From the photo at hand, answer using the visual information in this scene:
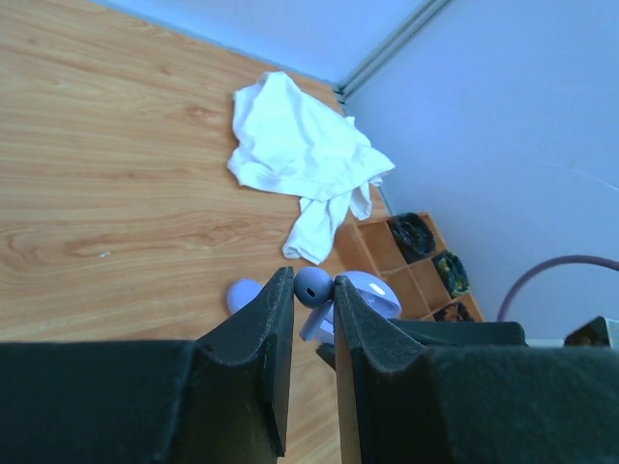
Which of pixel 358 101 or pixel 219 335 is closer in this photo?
pixel 219 335

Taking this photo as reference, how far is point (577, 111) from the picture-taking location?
1.963 ft

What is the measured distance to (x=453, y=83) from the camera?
28.91 inches

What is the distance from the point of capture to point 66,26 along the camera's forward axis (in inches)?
17.28

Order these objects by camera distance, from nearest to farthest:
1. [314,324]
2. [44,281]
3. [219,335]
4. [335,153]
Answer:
[219,335], [314,324], [44,281], [335,153]

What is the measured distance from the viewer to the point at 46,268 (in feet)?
1.038

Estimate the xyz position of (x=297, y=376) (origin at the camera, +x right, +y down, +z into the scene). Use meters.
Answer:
(-0.021, 0.163, 0.436)

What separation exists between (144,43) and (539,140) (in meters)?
0.637

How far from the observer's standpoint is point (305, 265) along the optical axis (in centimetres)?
52.4

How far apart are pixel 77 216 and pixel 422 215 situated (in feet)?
1.884

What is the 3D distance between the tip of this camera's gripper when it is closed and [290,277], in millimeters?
16

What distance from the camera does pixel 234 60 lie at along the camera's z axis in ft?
2.079

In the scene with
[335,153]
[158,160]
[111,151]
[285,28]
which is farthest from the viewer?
[285,28]

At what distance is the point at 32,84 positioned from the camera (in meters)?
0.380

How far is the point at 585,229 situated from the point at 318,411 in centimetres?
51.0

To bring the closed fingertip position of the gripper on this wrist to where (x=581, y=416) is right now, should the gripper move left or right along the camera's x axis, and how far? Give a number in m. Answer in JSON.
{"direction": "right", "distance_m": 0.022}

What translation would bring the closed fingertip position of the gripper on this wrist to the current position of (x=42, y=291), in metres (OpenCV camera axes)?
(-0.224, 0.028, 0.158)

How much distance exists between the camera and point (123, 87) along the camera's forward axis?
0.455m

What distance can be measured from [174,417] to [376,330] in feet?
0.203

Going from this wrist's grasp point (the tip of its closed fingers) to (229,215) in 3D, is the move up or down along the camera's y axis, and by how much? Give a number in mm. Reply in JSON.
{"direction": "up", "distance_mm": 44}

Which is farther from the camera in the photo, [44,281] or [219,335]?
[44,281]

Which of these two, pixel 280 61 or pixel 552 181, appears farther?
pixel 280 61

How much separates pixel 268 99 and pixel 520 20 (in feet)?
1.530

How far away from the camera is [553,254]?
634 mm

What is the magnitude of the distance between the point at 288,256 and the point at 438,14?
595 mm

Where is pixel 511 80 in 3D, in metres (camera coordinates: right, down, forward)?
(0.347, -0.275, 0.663)

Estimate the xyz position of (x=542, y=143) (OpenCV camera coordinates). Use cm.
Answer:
(38.6, -15.7, 63.7)
